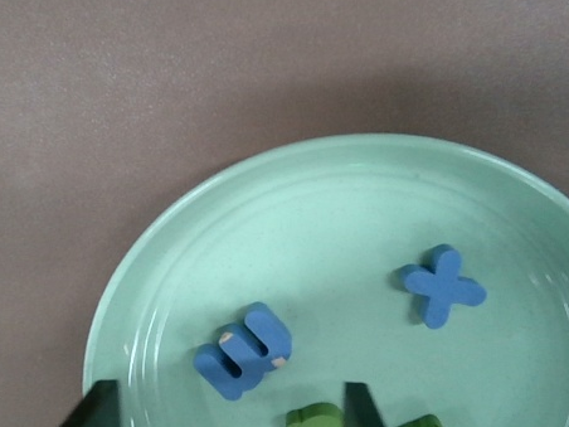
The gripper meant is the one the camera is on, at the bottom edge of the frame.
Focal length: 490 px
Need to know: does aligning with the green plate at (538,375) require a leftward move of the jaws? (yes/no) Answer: no
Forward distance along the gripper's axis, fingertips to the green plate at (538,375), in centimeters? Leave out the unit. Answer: 2.3
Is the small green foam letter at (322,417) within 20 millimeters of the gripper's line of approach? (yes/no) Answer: no
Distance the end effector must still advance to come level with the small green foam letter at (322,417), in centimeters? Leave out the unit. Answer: 2.6
